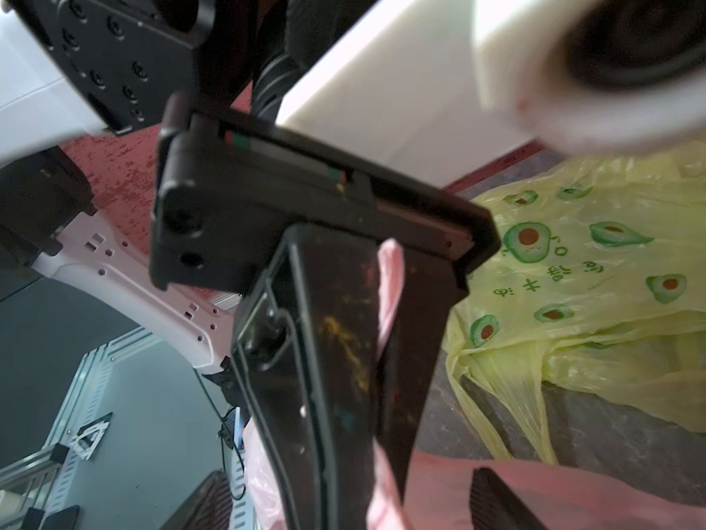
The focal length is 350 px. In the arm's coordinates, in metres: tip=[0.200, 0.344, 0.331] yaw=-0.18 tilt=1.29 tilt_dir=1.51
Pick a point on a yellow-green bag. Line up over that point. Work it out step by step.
Yellow-green bag: at (658, 273)
Going straight down, the gripper lands at: (346, 493)
Gap right in the picture ≈ 0.256 m
Gap up in the picture ≈ 0.249 m
Picture right, in the arm's axes = (cos(yaw), sin(yaw)) = (cos(-0.18), sin(-0.18)) = (0.984, -0.179)
Picture up, in the arm's axes = (-sin(yaw), cos(yaw)) = (0.179, 0.984)
Move = gap right × picture right + gap up × picture up = 0.256 × (0.984, -0.179) + 0.249 × (0.179, 0.984) = (0.296, 0.199) m
Target = tip + move = (0.200, 0.344) + (0.296, 0.199) = (0.496, 0.543) m
Length of the move = √(0.296² + 0.199²) = 0.357 m
Already lined up (within 0.02 m)? 0.357 ≥ 0.02, so no
